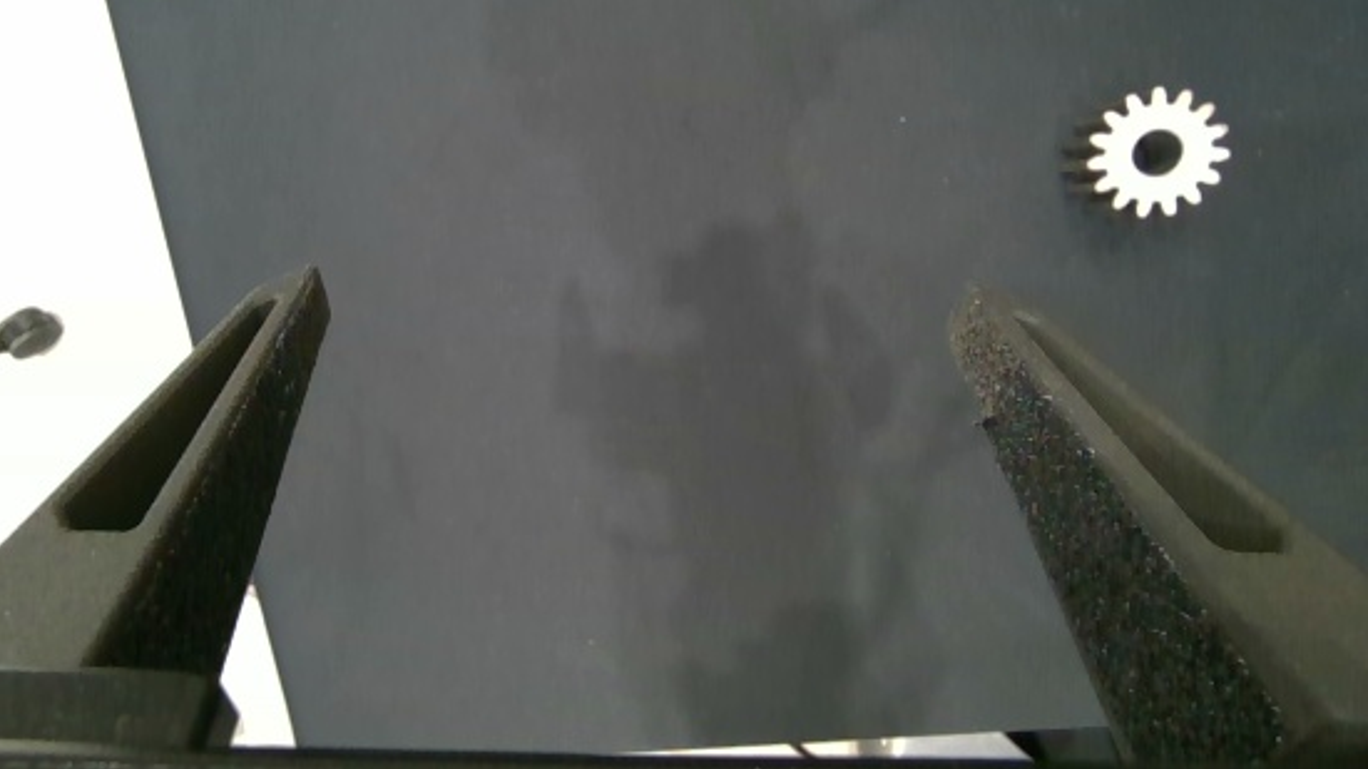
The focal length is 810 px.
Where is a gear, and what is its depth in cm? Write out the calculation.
Location: (1160, 150)
Edges: (1098, 153), (1227, 153)
Size in pixels = 1227 − 1098 = 129 px
Physical size ≈ 4.1 cm
Distance from the camera = focal length × physical size / size in pixels = 810 × 4.1 / 129 = 25.7 cm
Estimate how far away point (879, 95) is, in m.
0.308
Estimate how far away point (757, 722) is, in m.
0.353
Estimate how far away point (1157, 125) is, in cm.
26.9
